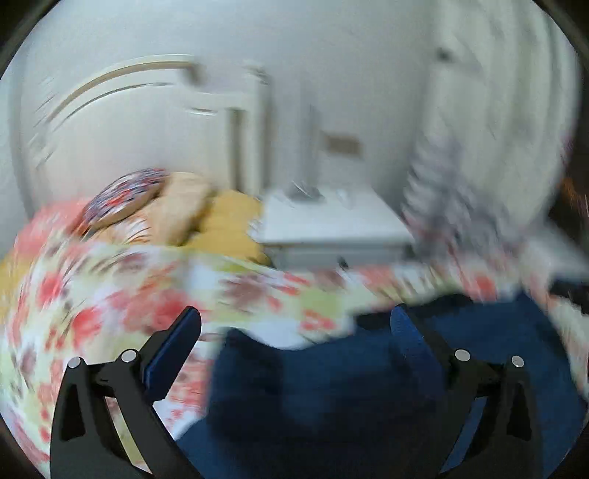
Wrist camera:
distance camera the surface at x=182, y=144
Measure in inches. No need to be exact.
31 in.
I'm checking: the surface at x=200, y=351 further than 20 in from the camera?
No.
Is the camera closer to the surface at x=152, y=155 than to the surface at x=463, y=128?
No.
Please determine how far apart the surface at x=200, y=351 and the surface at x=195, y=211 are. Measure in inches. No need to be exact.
23 in.
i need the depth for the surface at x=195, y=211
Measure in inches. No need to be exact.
28 in.
